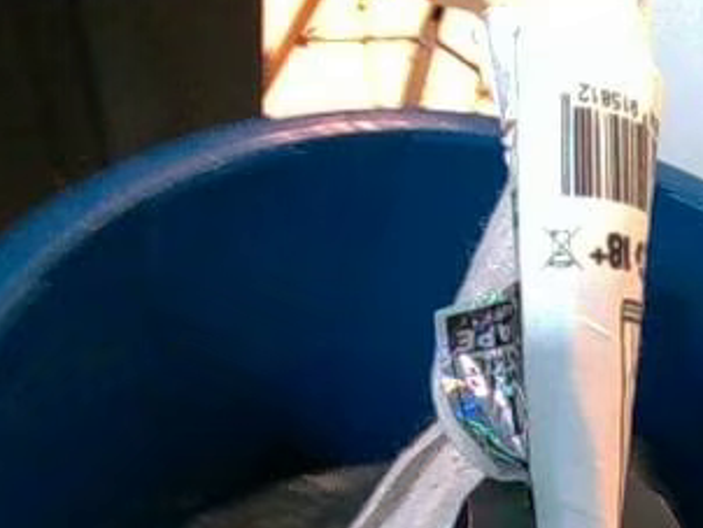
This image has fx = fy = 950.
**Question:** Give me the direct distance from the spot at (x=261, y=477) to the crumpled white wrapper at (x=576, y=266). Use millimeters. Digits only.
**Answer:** 271

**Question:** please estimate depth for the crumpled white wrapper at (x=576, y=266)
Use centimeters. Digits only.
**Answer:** 7.9

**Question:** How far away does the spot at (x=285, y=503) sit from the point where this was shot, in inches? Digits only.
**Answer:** 12.3

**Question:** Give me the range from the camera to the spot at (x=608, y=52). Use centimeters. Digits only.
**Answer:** 8.6

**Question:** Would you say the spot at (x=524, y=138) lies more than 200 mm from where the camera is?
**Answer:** no

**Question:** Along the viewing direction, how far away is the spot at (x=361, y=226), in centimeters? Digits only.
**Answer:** 29.6

